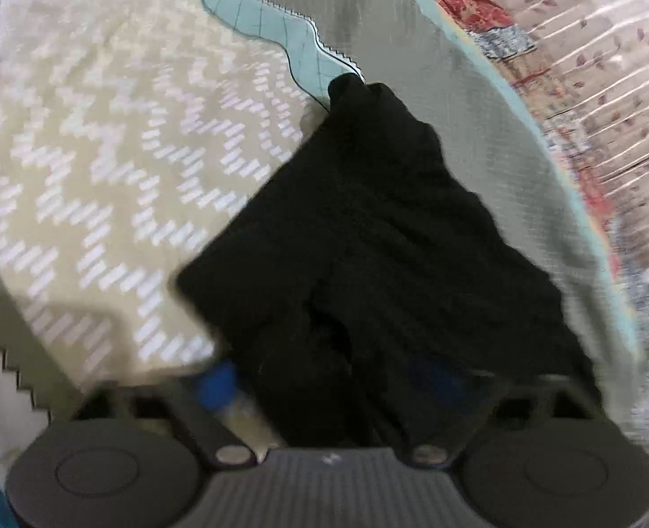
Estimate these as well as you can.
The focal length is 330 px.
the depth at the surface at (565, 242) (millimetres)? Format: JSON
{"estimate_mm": 455}
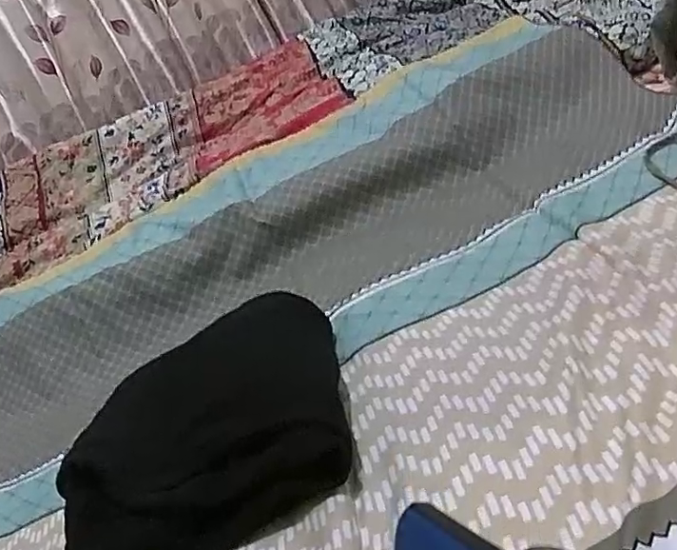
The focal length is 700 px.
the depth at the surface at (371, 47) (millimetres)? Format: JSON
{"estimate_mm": 1031}
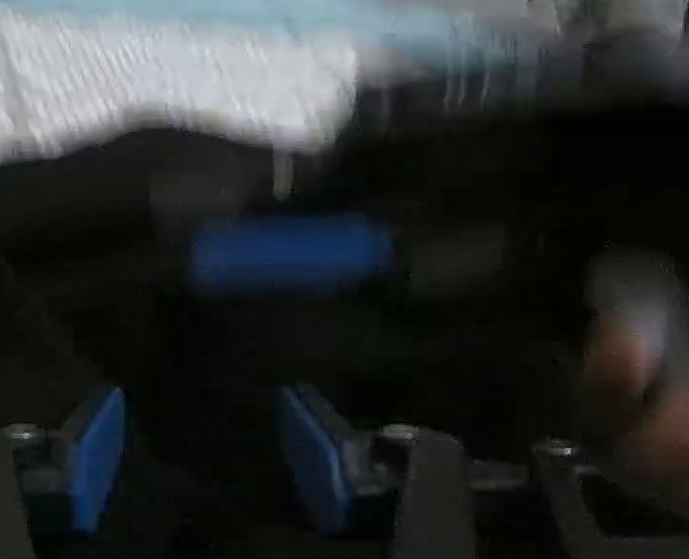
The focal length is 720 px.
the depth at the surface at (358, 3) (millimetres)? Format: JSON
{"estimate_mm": 613}
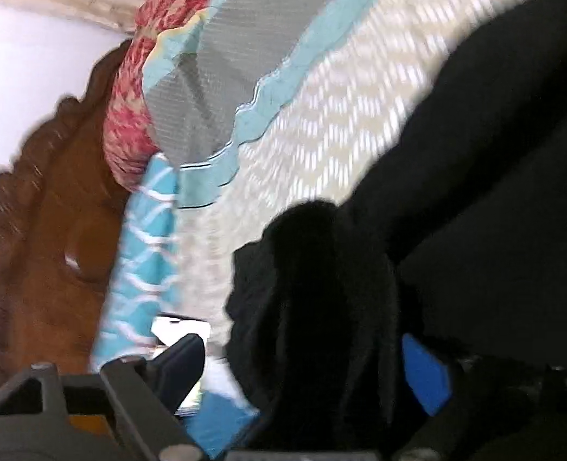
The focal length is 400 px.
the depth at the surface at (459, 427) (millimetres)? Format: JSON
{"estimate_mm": 60}
